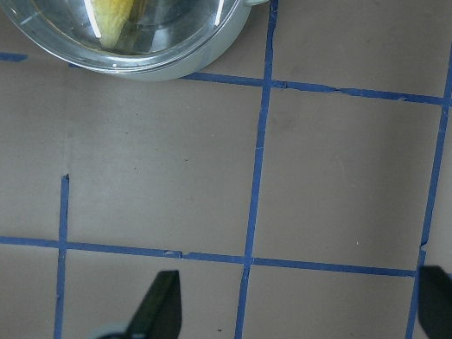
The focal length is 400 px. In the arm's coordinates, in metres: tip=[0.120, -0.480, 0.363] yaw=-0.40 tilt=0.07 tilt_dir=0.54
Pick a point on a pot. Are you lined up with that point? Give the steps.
Pot: pixel (205, 54)
Spot straight below the gripper: (266, 161)
Offset right in the image ≈ -0.062 m
Offset up in the image ≈ 0.125 m
Image right, in the arm's axes = (cos(yaw), sin(yaw)) = (cos(-0.40), sin(-0.40)) = (0.921, -0.389)
Image up, in the arm's axes = (-sin(yaw), cos(yaw)) = (0.389, 0.921)
Move = offset right × image right + offset up × image up = -0.062 × (0.921, -0.389) + 0.125 × (0.389, 0.921) = (-0.008, 0.139) m
Target = tip + move = (0.120, -0.480) + (-0.008, 0.139) = (0.112, -0.341) m
Length of the move = √((-0.008)² + 0.139²) = 0.139 m
Lined up (within 0.02 m)? 0.139 ≥ 0.02, so no
